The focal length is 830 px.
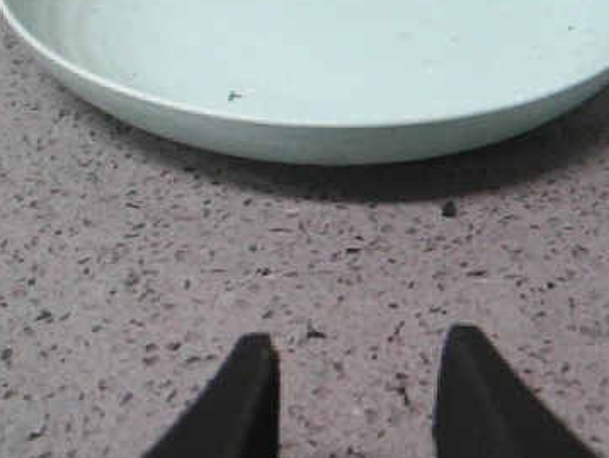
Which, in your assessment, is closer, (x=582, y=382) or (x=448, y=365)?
(x=448, y=365)

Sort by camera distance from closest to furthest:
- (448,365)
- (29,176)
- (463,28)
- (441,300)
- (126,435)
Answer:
(448,365) < (126,435) < (441,300) < (29,176) < (463,28)

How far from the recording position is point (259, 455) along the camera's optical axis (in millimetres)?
94

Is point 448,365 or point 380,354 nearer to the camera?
point 448,365

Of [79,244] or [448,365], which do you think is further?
[79,244]

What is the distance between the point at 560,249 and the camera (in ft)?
0.628

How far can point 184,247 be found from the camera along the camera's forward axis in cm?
19.5

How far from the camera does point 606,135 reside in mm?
223

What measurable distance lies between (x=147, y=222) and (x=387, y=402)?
7.4 centimetres

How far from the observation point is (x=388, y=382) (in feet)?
0.545

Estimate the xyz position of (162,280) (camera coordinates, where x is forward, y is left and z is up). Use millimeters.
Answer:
(187, 31, -11)

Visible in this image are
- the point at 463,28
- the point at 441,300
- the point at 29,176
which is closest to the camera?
the point at 441,300

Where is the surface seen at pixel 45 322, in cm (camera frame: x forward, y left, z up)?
(17.9, 5.3, -1.9)

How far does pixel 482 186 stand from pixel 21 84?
135mm

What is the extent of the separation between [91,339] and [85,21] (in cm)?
12.5

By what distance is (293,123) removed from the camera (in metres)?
0.181

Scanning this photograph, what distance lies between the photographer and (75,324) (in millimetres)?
179

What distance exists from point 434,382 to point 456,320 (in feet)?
0.054

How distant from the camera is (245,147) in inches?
7.65

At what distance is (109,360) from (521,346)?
0.272ft

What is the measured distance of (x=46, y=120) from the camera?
232 mm

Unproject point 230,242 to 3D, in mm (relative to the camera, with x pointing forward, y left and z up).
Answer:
(195, 17, -3)

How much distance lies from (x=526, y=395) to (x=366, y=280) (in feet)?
0.306
